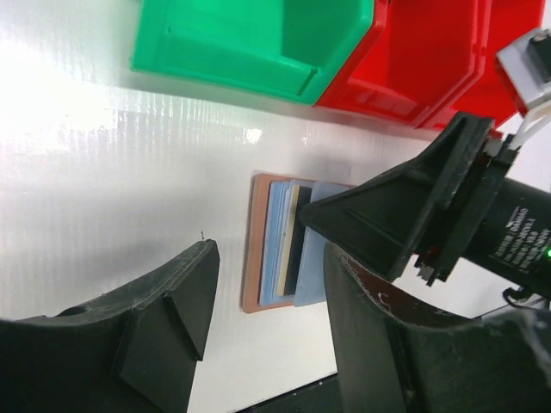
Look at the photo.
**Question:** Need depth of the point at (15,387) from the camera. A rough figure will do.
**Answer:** 4 cm

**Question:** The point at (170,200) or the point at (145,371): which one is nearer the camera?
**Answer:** the point at (145,371)

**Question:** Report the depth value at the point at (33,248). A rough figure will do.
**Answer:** 18 cm

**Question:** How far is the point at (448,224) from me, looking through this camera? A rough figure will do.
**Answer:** 20 cm

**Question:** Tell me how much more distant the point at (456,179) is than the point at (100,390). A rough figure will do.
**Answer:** 11 cm

